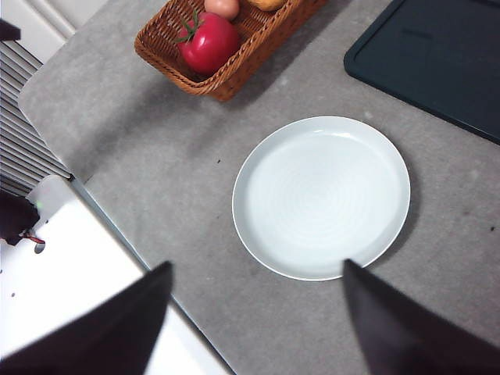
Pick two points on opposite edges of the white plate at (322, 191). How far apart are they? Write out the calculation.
Real size ≈ 18.4 cm
Edges: (237, 232), (404, 163)
Size in pixels = √((404 − 237)² + (232 − 163)²) = 181 px
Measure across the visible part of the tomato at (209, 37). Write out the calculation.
Real size ≈ 7.5 cm
Edges: (186, 61), (227, 20)
Size in pixels = √((227 − 186)² + (61 − 20)²) = 58 px
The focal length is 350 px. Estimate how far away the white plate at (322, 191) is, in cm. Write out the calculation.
Distance = focal length × real size ÷ size in pixels = 350 × 18.4 ÷ 181 = 35.6 cm
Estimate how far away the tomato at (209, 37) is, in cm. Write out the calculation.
Distance = focal length × real size ÷ size in pixels = 350 × 7.5 ÷ 58 = 45.3 cm
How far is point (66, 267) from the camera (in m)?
0.467
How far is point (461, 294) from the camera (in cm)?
30.3
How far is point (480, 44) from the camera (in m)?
0.385
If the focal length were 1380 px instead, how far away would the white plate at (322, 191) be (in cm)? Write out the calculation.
Distance = focal length × real size ÷ size in pixels = 1380 × 18.4 ÷ 181 = 140.3 cm
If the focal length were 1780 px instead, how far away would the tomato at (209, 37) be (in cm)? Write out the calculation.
Distance = focal length × real size ÷ size in pixels = 1780 × 7.5 ÷ 58 = 230.2 cm
